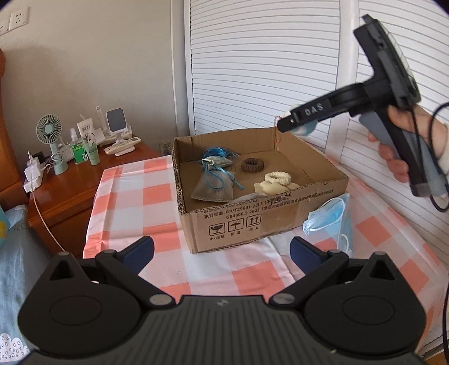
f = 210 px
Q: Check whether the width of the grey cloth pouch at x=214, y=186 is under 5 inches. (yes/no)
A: Yes
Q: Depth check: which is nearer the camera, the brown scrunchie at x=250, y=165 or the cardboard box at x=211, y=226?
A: The cardboard box
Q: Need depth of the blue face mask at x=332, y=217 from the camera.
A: ~27.8 centimetres
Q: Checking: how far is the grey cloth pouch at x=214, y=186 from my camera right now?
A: ~34.3 centimetres
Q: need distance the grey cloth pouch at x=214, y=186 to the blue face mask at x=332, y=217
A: ~19.4 centimetres
